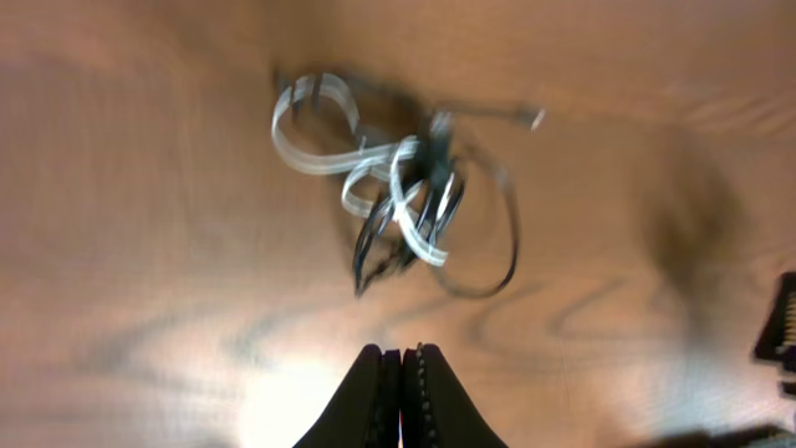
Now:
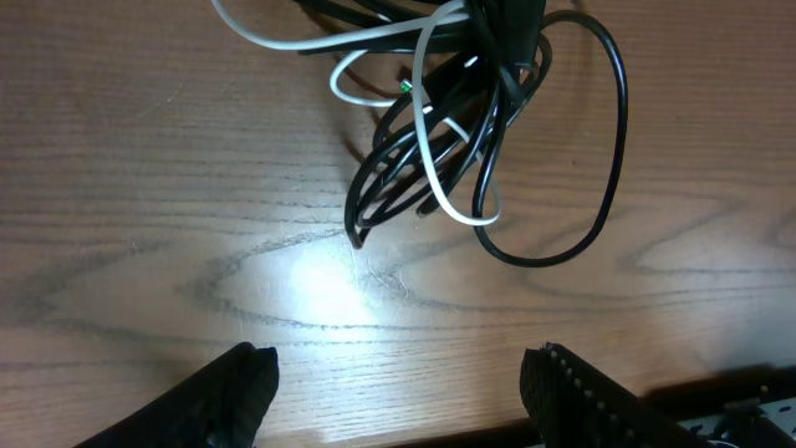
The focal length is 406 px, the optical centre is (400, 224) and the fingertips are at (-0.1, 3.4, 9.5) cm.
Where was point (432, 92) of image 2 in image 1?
[401, 186]
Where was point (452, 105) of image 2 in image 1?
[411, 191]
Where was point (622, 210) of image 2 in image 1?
[537, 285]
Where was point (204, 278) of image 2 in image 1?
[242, 336]
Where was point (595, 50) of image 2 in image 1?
[494, 186]
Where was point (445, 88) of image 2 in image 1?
[408, 186]
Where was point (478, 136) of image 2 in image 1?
[426, 207]
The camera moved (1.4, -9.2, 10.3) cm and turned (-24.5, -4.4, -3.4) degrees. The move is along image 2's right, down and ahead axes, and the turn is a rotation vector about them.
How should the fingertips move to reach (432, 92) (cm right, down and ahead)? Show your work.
Match in image 1: (401, 186)
Lens distortion: small
Corrected for the turn = (401, 186) rotated by (24.5, 4.4, 3.4) degrees = (444, -8)
Disparity in y = -8 - 92 = -100 px
Pixels from centre = -8 - 224 = -232 px
Depth = (focal length * move down - pixels from centre * move ahead) / disparity = (406 * (-9.2) - (-232) * 10.3) / (-100) = (-3735.2 - (-2389.6)) / (-100) = -1345.6 / (-100) = 13.5 cm
Right of the camera = (x - centre x) * depth / focal length = (432 - 400) * 13.5 / 406 = 1.1 cm
Down from the camera = (y - centre y) * depth / focal length = (92 - 224) * 13.5 / 406 = -4.4 cm
From the fingertips = (right, down, depth) - fingertips = (1.1, -4.4, 13.5) - (-0.1, 3.4, 9.5) = (1.2, -7.8, 4.0) cm
Between the fingers? no
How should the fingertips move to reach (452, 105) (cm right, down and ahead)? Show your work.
Match in image 1: (411, 191)
Lens distortion: small
Corrected for the turn = (411, 191) rotated by (24.5, 4.4, 3.4) degrees = (455, -1)
Disparity in y = -1 - 105 = -106 px
Pixels from centre = -1 - 224 = -225 px
Depth = (focal length * move down - pixels from centre * move ahead) / disparity = (406 * (-9.2) - (-225) * 10.3) / (-106) = (-3735.2 - (-2317.5)) / (-106) = -1417.7 / (-106) = 13.4 cm
Right of the camera = (x - centre x) * depth / focal length = (452 - 400) * 13.4 / 406 = 1.7 cm
Down from the camera = (y - centre y) * depth / focal length = (105 - 224) * 13.4 / 406 = -3.9 cm
From the fingertips = (right, down, depth) - fingertips = (1.7, -3.9, 13.4) - (-0.1, 3.4, 9.5) = (1.8, -7.3, 3.9) cm
Between the fingers? no
